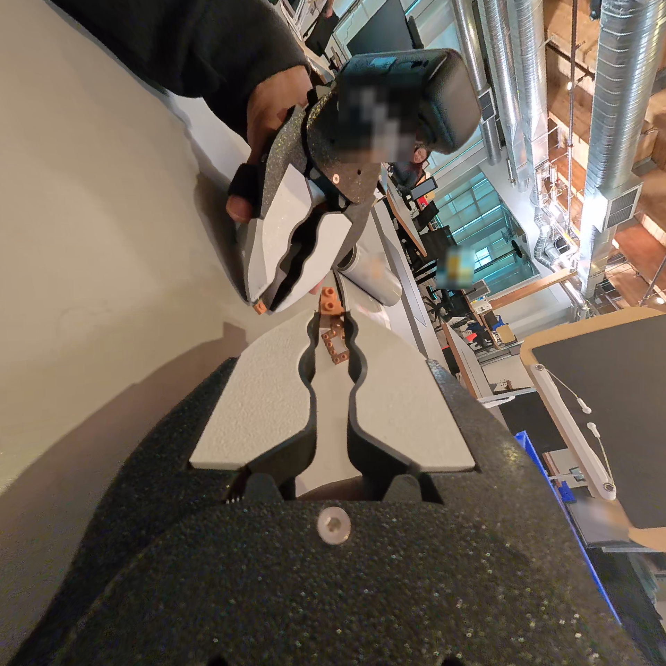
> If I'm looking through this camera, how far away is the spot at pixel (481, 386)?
Somewhere near 186.7 centimetres.
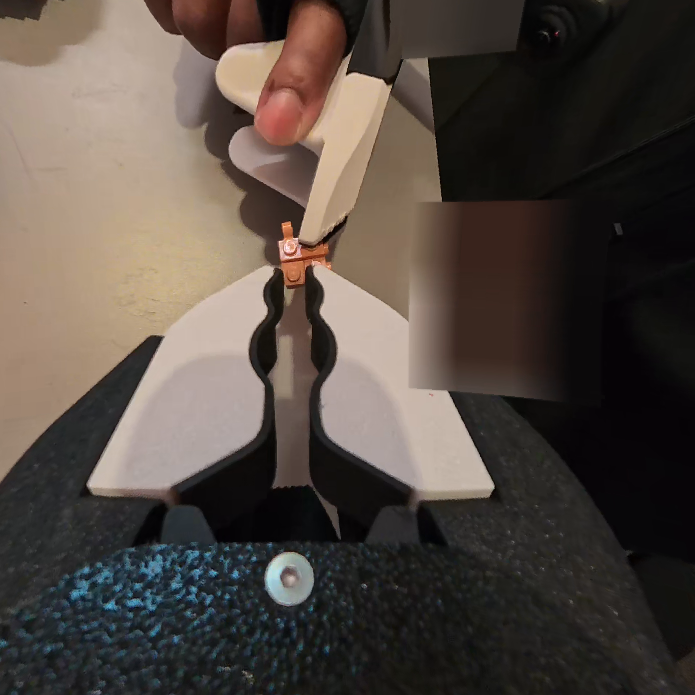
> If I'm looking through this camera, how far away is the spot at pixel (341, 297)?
Somewhere near 10.9 centimetres.
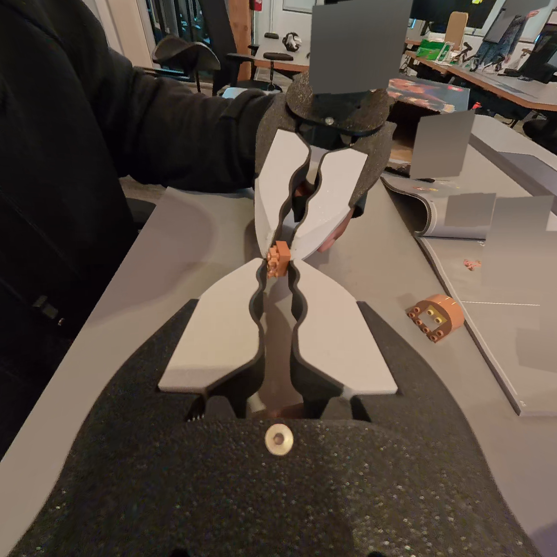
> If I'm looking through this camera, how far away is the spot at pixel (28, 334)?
Somewhere near 14.6 centimetres.
